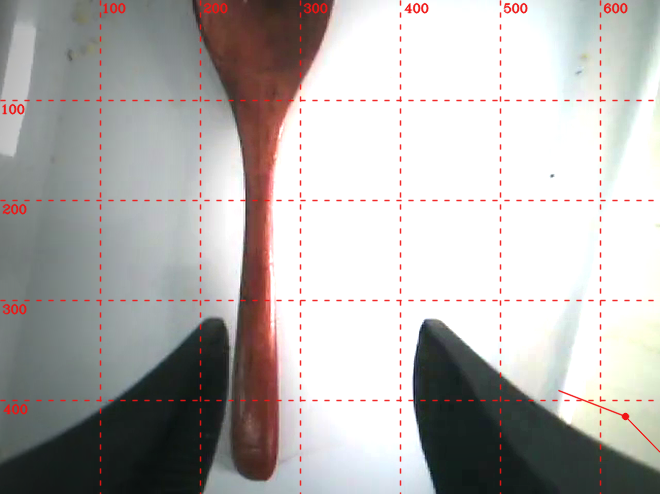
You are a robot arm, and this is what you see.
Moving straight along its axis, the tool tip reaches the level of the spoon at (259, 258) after 4 centimeters.
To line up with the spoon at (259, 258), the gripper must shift left.
